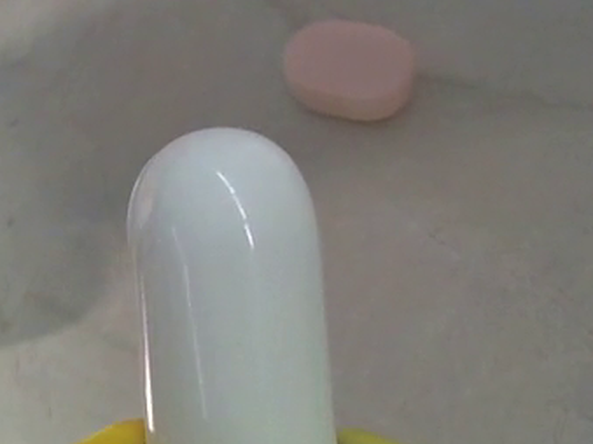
- What's the length of the vector from the spot at <550, 245> to the spot at <14, 208> in centimetres? A rough figure will do.
= 25
- Looking at this photo, what's the depth of the spot at <16, 114> in centimetres? A rough figure will do.
= 36
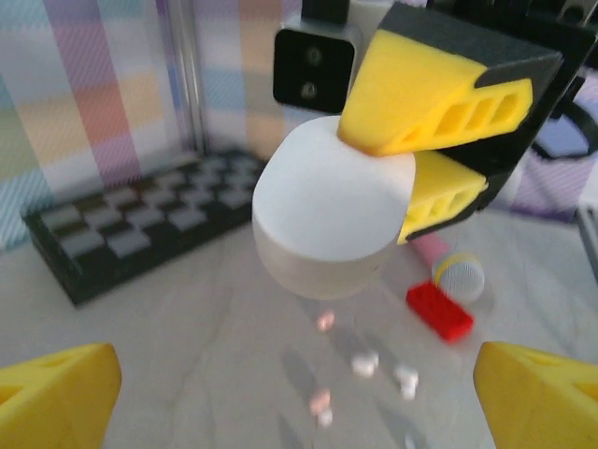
- What's the length of the vector from the spot at <462, 93> to the spot at <46, 305> in centimetres? A rough figure will do.
= 46
- Looking at this photo, what's the depth of the spot at <46, 305> in centimetres? A rough figure will do.
= 40
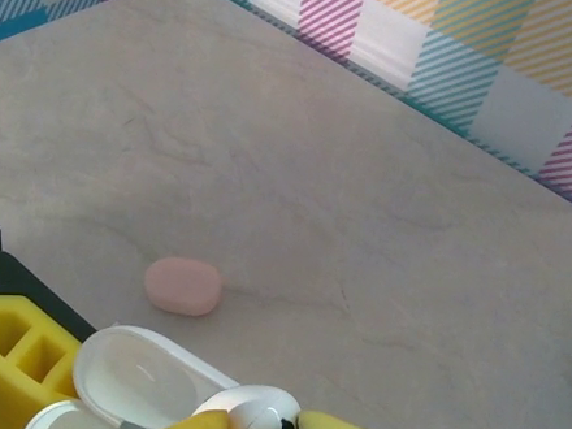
- What's the length of the vector from the spot at <263, 213> to the spot at <40, 46> in centimetres? A rough figure will do.
= 37
- Looking at this photo, what's the depth of the spot at <403, 225> in centimetres? A rough figure will do.
= 48
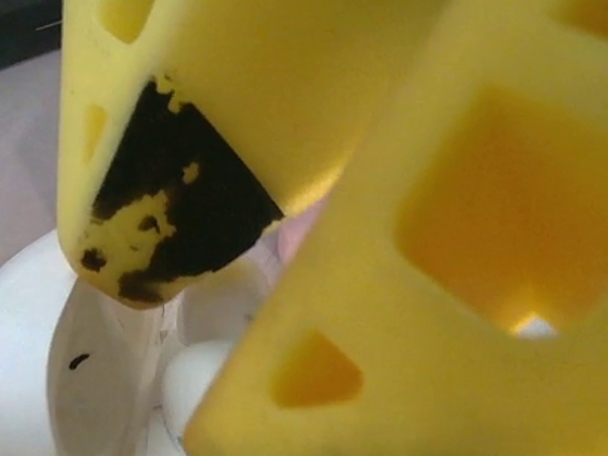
- What's the length of the vector from the spot at <106, 446> to the spot at <562, 150> in centimetres? A rough figure will do.
= 5
- Looking at this photo, what's the depth of the spot at <562, 150> in centimetres? A rough figure will do.
= 3
